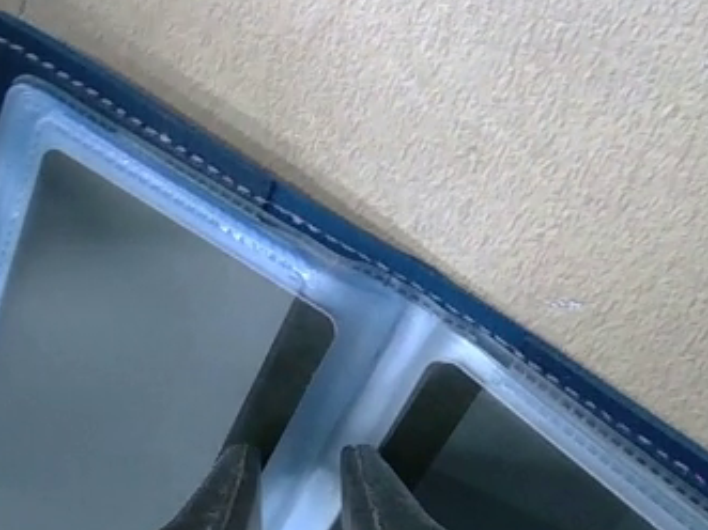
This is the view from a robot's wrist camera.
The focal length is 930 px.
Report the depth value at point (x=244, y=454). 13.6 cm
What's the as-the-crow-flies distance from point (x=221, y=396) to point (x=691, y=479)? 7.4 cm
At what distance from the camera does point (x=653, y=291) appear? 12.8 cm
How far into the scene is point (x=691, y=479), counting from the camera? 12.9 cm
